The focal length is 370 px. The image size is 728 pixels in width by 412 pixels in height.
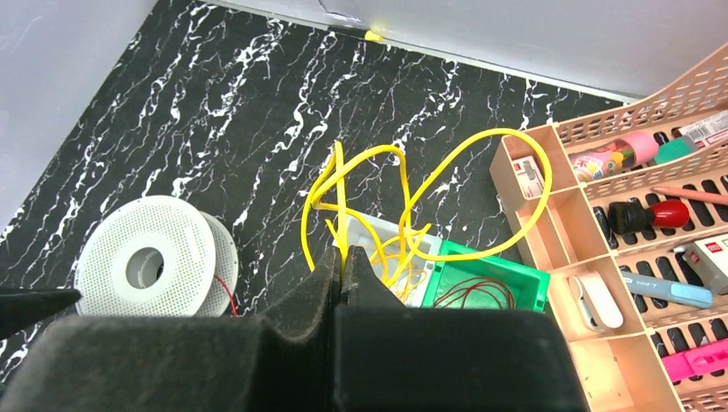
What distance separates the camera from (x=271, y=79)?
0.628m

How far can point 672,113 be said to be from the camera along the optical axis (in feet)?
1.564

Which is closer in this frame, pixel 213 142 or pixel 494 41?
pixel 494 41

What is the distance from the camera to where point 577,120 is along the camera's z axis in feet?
1.449

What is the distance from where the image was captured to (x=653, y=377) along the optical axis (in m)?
0.364

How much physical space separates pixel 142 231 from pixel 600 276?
0.570 metres

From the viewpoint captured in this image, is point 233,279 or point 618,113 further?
point 233,279

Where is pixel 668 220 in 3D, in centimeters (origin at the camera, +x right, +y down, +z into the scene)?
(36.6, 1.2, 44.3)

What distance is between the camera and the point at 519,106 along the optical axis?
0.551 m

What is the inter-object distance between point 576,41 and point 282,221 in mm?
479

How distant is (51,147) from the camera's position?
64.5 centimetres

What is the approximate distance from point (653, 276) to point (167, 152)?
721 millimetres

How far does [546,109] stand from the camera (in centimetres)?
54.3

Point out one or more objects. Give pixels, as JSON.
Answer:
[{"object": "white bin", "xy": [378, 230]}]

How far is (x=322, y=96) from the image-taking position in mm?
604

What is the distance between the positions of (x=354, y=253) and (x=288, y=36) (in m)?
0.628

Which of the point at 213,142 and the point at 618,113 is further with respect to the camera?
the point at 213,142

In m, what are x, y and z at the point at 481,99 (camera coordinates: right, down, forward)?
(0.177, -0.167, 0.563)
